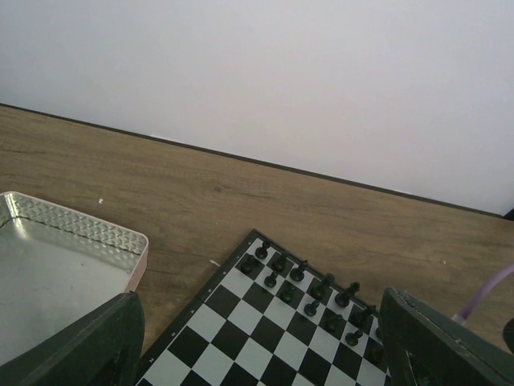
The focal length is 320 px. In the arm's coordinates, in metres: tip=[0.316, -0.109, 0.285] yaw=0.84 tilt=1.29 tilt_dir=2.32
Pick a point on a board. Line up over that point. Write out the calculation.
Board: pixel (236, 335)
Where the gripper would land: below the picture
Gap right in the picture ≈ 0.053 m
Gap up in the picture ≈ 0.108 m
Picture right, in the arm's axes = (cos(yaw), sin(yaw)) = (cos(0.84), sin(0.84)) = (0.667, 0.745)
Picture up, in the arm's axes = (-sin(yaw), cos(yaw)) = (-0.745, 0.667)
Move = gap right × picture right + gap up × picture up = 0.053 × (0.667, 0.745) + 0.108 × (-0.745, 0.667) = (-0.045, 0.112) m
Goal = tip + move = (0.316, -0.109) + (-0.045, 0.112) = (0.271, 0.003) m
Length of the move = √((-0.045)² + 0.112²) = 0.121 m
Lined up before moving (within 0.02 m)? 0.121 ≥ 0.02, so no
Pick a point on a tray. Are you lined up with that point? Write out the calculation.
Tray: pixel (67, 260)
Where the gripper would land: below the picture
Gap right in the picture ≈ -0.150 m
Gap up in the picture ≈ 0.170 m
Picture right, in the arm's axes = (cos(yaw), sin(yaw)) = (cos(0.84), sin(0.84)) = (0.667, 0.745)
Picture up, in the arm's axes = (-sin(yaw), cos(yaw)) = (-0.745, 0.667)
Move = gap right × picture right + gap up × picture up = -0.150 × (0.667, 0.745) + 0.170 × (-0.745, 0.667) = (-0.227, 0.002) m
Goal = tip + move = (0.316, -0.109) + (-0.227, 0.002) = (0.089, -0.107) m
Length of the move = √((-0.227)² + 0.002²) = 0.227 m
Lined up (within 0.02 m)? 0.227 ≥ 0.02, so no
